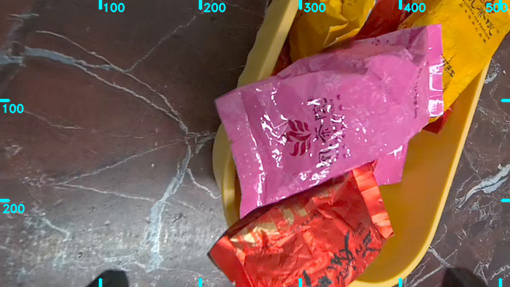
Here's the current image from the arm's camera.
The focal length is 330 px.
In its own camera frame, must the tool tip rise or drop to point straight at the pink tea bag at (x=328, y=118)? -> Up.
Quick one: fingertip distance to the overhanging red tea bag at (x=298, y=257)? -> Around 5.6 cm.
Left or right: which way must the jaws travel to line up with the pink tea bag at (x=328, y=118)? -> Right.
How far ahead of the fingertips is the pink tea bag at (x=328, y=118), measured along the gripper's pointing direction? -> Around 6.6 cm.
